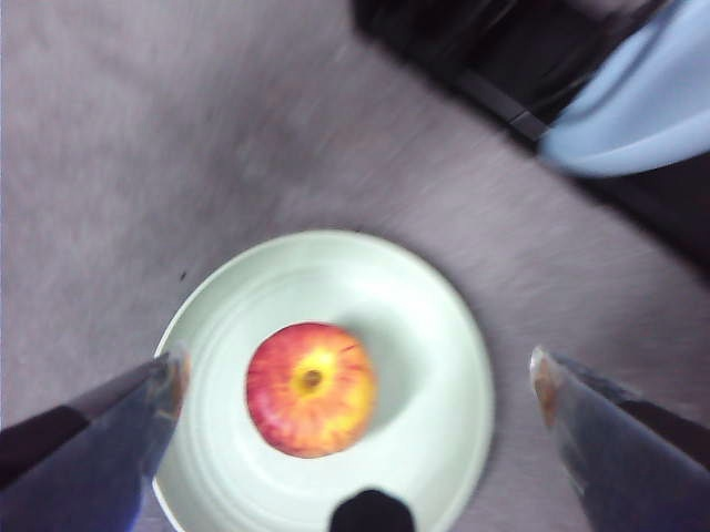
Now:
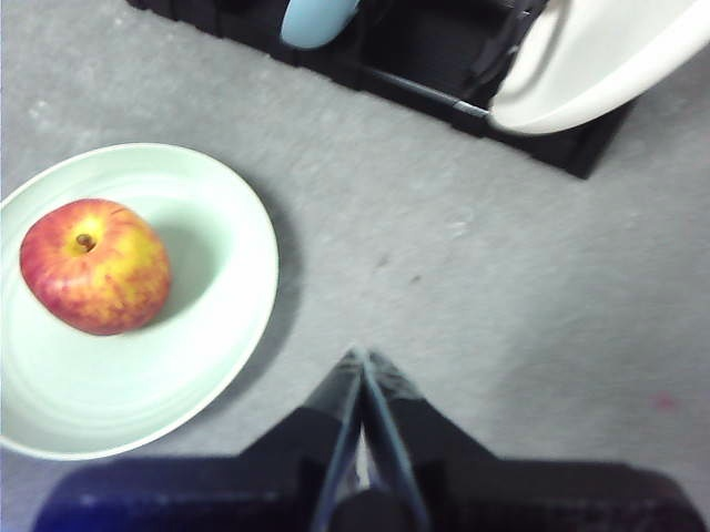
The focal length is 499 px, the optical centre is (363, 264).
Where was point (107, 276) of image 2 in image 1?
[333, 432]
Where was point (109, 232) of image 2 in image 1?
[339, 376]
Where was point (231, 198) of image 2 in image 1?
[441, 317]
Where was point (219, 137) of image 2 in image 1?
[430, 225]
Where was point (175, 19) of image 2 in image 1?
[405, 60]
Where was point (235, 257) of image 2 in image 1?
[432, 380]
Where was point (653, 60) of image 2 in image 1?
out of view
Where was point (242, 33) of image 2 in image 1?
[478, 104]
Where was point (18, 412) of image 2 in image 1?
[206, 507]
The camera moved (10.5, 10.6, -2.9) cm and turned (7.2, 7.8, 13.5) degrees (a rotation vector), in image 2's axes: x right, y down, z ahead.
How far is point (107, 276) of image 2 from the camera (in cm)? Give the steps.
Match in image 1: (333, 432)
Lens distortion: small
Without the rotation = (333, 432) rotated by (-7.2, -7.8, -13.5) degrees = (312, 518)
Disparity in y = 518 - 276 = 242 px
Pixels from centre = 518 - 264 = 254 px
Depth = (focal length * move down - pixels from centre * move ahead) / disparity = (499 * 10.6 - 254 * (-2.9)) / 242 = (5289.4 - (-736.6)) / 242 = 6026 / 242 = 24.9 cm
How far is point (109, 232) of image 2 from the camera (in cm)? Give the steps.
Match in image 1: (339, 376)
Lens distortion: small
Without the rotation = (339, 376) rotated by (-7.2, -7.8, -13.5) degrees = (304, 456)
Disparity in y = 456 - 232 = 224 px
Pixels from centre = 456 - 264 = 192 px
Depth = (focal length * move down - pixels from centre * move ahead) / disparity = (499 * 10.6 - 192 * (-2.9)) / 224 = (5289.4 - (-556.8)) / 224 = 5846.2 / 224 = 26.1 cm
